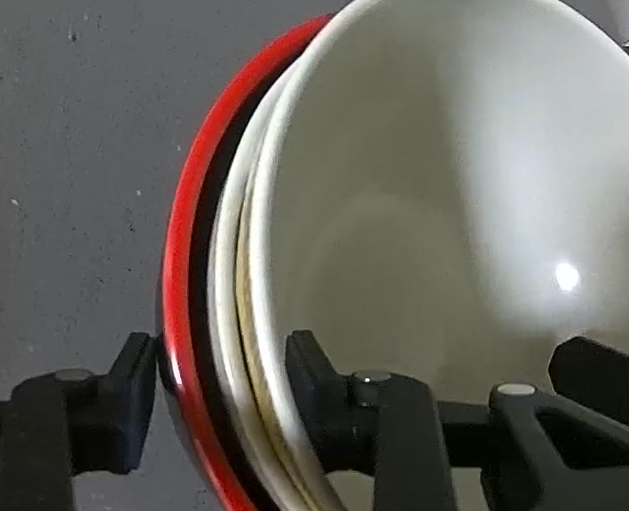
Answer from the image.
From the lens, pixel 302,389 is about 10.9 centimetres away.
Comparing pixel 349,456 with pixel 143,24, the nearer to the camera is pixel 349,456.
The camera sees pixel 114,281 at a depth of 21.4 centimetres.
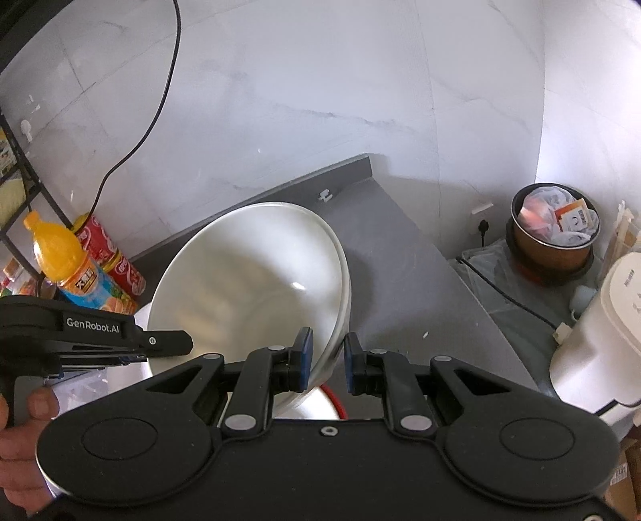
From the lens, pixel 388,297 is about 38.8 centimetres away.
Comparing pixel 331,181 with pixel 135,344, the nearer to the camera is pixel 135,344.
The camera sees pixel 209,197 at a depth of 52.9 centimetres.
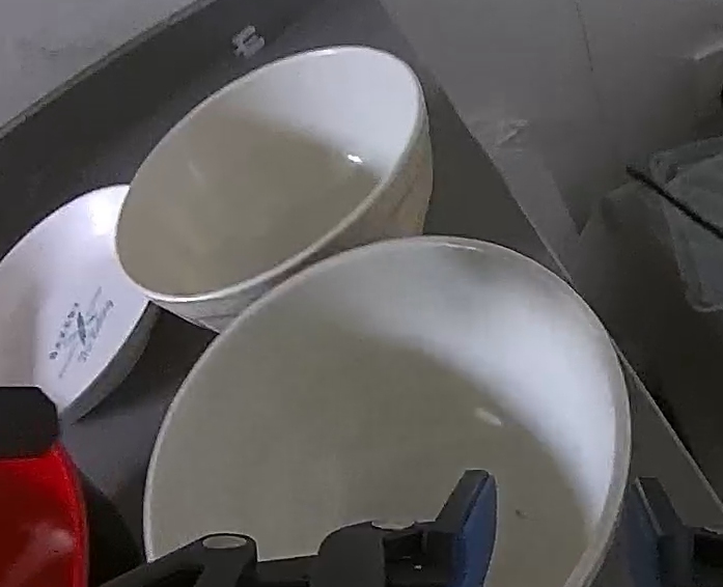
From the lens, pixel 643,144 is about 80.2 centimetres away.
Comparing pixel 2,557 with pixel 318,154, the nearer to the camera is pixel 2,557.
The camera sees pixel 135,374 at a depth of 41.0 centimetres.
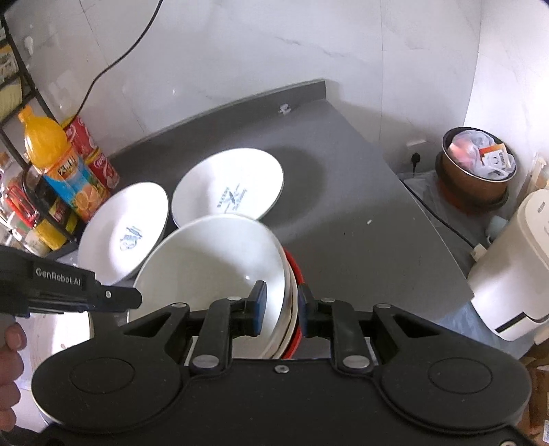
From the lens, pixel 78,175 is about 35.3 centimetres away.
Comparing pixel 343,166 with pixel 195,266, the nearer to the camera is pixel 195,266.
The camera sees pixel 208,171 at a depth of 42.1 centimetres.
